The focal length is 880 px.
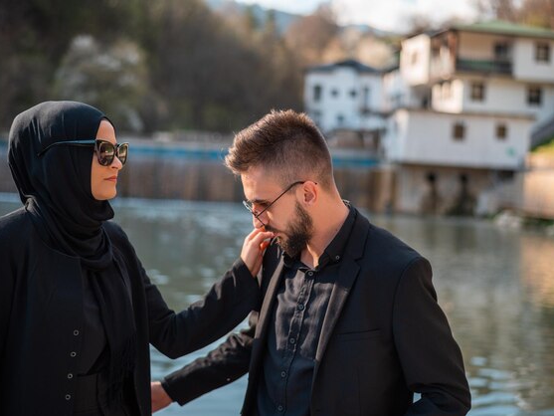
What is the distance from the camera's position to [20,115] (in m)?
2.92

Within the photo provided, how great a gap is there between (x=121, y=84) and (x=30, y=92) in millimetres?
5392

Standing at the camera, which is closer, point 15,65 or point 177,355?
point 177,355

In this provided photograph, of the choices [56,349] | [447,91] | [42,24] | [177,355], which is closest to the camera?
[56,349]

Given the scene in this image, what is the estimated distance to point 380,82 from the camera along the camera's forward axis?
71.4 m

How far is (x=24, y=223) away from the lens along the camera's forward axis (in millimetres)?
2789

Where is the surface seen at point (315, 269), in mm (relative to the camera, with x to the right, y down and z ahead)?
(126, 198, 2840)

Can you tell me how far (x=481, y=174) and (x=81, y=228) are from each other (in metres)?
40.3

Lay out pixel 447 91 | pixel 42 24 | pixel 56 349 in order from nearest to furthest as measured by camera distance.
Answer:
1. pixel 56 349
2. pixel 447 91
3. pixel 42 24

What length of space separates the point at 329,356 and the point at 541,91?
45174 millimetres

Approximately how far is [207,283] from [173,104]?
5278 centimetres

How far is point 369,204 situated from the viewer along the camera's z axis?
4175 cm

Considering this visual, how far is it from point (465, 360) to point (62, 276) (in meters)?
7.91

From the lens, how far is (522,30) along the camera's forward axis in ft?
146

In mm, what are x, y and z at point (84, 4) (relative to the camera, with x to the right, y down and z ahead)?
(-12237, -12901, 55742)

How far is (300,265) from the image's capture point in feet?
9.60

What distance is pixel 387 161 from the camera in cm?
4327

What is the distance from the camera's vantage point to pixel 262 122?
2837 mm

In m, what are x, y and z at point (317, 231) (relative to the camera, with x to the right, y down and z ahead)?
(0.13, 0.08, 2.86)

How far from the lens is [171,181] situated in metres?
41.2

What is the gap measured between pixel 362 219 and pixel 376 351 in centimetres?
46

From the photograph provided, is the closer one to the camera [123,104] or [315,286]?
[315,286]
